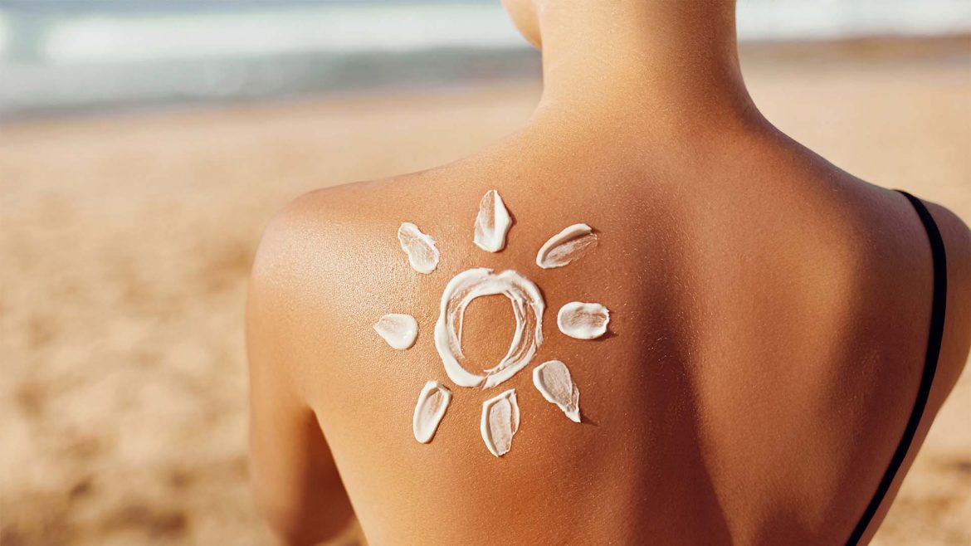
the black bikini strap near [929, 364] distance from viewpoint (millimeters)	693
